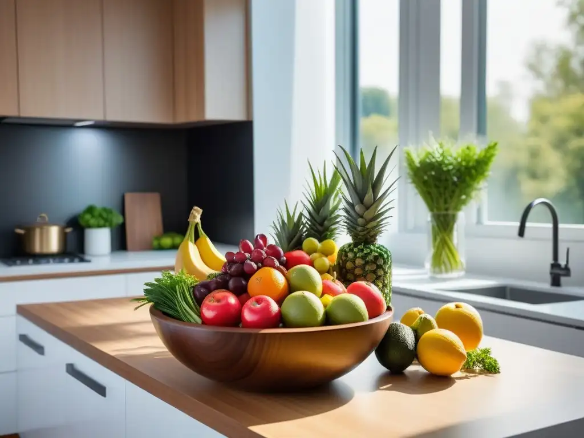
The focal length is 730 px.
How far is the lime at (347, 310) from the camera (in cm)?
123.8
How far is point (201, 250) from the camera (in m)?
1.909
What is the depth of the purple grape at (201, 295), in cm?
132.4
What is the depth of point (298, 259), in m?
1.523
